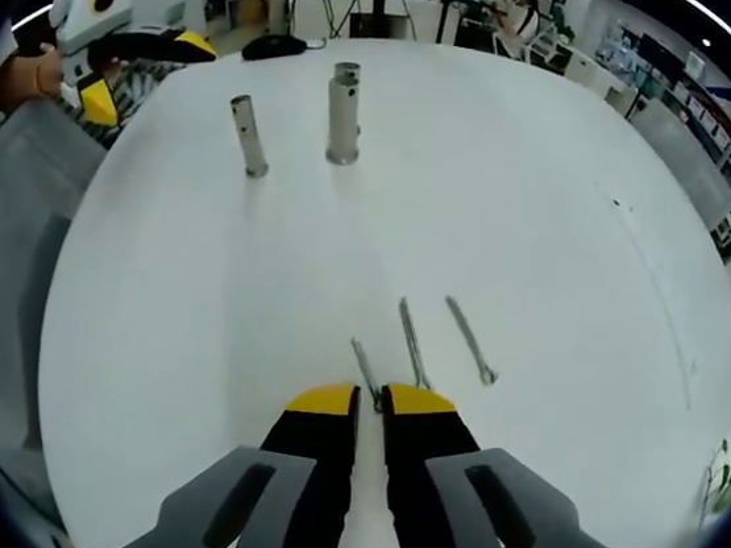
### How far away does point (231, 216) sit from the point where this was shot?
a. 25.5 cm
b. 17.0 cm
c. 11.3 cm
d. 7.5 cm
b

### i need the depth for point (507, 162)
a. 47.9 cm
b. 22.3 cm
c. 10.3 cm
b

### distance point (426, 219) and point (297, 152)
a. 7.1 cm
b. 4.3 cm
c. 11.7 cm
c

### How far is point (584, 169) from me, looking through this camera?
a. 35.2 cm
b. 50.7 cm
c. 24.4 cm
c

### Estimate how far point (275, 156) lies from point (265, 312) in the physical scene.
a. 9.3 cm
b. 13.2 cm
b

